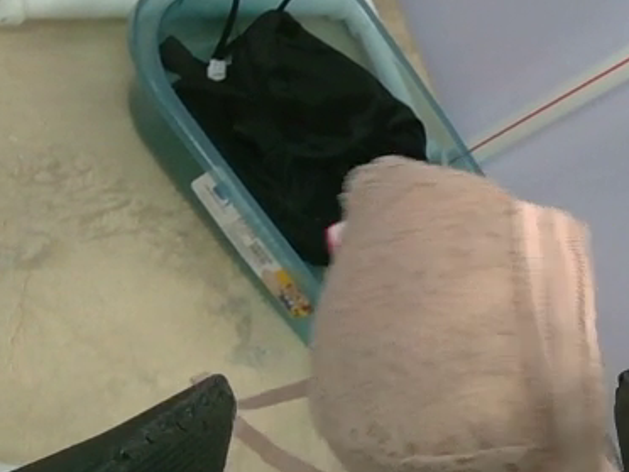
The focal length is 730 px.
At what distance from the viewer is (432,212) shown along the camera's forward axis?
17.0 cm

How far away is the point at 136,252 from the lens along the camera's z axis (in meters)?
0.541

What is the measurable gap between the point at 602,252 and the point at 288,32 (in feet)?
1.300

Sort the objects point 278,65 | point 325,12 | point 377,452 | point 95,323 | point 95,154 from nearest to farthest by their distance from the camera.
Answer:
point 377,452
point 95,323
point 95,154
point 278,65
point 325,12

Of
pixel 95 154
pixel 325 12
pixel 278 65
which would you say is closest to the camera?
pixel 95 154

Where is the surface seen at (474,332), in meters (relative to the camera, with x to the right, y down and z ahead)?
(0.035, 0.021, 0.157)

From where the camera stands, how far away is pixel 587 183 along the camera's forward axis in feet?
2.429

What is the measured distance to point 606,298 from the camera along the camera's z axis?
748mm

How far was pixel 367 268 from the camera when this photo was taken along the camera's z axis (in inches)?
6.91

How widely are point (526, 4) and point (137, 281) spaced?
494 mm

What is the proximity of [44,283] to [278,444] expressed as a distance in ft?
0.634

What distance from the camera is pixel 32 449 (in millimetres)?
461

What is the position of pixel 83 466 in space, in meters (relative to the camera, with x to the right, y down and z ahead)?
(-0.030, 0.031, 0.104)

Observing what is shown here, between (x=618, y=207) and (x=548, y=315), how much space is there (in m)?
0.630

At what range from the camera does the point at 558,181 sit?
0.766 metres

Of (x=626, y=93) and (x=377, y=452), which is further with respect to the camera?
(x=626, y=93)

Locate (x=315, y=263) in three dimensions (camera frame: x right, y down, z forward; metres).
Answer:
(0.003, 0.020, 0.559)

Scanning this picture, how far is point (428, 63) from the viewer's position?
0.864m

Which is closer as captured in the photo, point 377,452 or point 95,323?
point 377,452

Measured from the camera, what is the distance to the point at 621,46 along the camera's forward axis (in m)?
0.678

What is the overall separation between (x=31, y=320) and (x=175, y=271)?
0.102 m

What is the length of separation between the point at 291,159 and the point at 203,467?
453 millimetres
